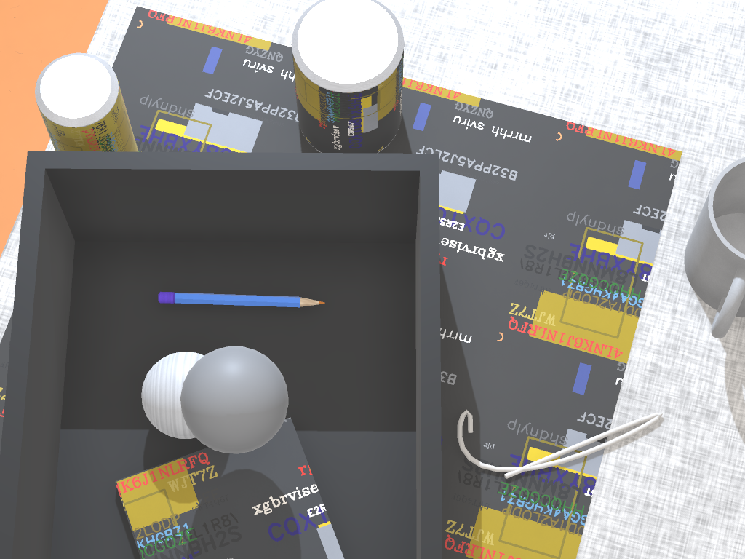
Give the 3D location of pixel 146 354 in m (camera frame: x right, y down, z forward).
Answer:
(-0.152, 0.051, 1.161)

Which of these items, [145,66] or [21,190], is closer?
[145,66]

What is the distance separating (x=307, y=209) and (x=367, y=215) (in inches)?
1.61

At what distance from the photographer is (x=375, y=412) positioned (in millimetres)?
1146

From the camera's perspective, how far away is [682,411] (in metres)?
1.15

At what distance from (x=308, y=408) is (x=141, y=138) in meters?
0.23

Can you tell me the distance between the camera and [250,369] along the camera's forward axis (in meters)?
1.05

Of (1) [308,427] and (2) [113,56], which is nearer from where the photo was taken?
(1) [308,427]

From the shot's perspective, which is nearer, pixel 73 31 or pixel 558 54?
pixel 558 54

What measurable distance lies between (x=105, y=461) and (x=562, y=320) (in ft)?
1.05

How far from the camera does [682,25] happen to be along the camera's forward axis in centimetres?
125.9

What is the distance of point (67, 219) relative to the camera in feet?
3.80

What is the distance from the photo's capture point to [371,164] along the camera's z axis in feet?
3.56

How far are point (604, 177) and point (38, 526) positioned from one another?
1.502 ft

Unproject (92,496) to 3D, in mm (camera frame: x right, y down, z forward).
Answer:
(-183, 141, 1125)

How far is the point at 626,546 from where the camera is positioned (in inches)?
43.93

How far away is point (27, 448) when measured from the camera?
103.3cm

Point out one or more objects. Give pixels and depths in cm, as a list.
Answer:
- mug (714, 255): 111.7 cm
